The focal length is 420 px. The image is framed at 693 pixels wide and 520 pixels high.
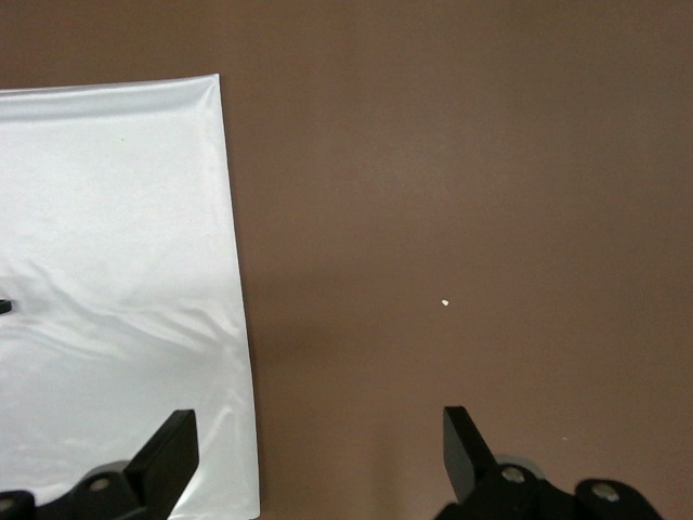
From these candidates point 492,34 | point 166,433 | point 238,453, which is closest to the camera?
point 166,433

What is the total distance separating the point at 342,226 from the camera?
61.9cm

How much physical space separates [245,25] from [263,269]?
0.347 metres

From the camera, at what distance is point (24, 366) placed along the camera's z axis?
2.081ft

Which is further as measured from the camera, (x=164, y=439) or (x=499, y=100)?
(x=499, y=100)

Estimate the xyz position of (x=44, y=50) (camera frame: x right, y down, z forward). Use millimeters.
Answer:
(-430, -299, 588)

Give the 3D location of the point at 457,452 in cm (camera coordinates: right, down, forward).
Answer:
(3.5, 6.2, 13.5)

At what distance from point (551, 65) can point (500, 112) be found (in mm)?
97

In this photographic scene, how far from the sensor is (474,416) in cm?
65.2

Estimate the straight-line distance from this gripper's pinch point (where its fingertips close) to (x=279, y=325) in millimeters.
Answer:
481

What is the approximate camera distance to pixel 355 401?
0.649 m

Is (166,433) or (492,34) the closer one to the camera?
(166,433)

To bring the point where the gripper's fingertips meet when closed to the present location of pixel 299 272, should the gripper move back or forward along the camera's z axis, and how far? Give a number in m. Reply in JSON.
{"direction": "forward", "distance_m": 0.462}

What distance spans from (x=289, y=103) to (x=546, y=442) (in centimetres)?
65.2

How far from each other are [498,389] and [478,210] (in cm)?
27.9

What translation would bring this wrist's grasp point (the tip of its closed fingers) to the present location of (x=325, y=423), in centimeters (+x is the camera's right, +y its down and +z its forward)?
(-2.6, 19.2, 48.8)

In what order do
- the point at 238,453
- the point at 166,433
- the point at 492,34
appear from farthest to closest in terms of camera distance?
the point at 238,453 > the point at 492,34 > the point at 166,433

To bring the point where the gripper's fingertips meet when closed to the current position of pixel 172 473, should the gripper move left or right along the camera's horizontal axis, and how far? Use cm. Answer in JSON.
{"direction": "left", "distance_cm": 4.5}

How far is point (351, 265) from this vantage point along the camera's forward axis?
0.625 m

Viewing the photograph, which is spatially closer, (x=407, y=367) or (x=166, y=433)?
(x=166, y=433)

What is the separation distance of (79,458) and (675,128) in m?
1.032

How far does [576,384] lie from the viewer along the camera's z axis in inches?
25.53

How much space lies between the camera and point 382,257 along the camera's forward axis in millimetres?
624

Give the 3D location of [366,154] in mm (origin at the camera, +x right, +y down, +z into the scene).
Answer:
(25, -155, 608)

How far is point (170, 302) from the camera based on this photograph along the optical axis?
627 mm

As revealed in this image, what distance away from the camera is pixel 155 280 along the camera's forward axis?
0.624 metres

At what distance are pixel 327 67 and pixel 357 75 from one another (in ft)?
0.146
